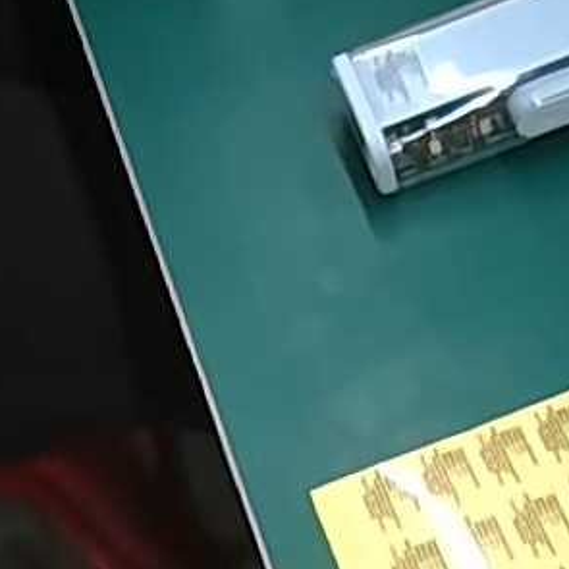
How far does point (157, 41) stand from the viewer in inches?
14.97

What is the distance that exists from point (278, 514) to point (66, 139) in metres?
0.359

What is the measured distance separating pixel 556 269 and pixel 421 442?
0.221 feet

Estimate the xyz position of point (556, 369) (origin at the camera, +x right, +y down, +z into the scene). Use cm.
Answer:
(7.6, 2.4, 30.1)

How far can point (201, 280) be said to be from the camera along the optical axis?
32.6 centimetres

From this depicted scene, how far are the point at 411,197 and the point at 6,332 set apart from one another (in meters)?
0.298

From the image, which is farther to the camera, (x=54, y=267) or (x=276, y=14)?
(x=54, y=267)

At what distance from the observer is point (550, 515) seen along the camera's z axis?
10.95 inches

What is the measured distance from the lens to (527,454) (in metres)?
0.289

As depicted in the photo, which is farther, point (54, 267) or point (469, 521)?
point (54, 267)

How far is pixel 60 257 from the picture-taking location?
0.583 m

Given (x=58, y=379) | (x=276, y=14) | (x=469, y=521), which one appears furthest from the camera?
(x=58, y=379)

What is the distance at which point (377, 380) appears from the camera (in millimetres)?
304

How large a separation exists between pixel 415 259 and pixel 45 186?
0.321 m

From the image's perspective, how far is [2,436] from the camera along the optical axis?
571 mm

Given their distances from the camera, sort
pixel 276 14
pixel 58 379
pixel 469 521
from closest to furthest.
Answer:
pixel 469 521 → pixel 276 14 → pixel 58 379

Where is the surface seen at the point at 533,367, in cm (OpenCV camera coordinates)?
(6.9, 2.3, 30.2)

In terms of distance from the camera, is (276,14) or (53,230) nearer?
(276,14)

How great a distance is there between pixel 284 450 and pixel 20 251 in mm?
320

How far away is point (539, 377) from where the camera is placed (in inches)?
11.82

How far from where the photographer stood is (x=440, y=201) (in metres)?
0.331

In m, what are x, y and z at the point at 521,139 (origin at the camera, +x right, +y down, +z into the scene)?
(0.070, -0.042, 0.327)

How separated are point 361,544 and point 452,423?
4.3 centimetres
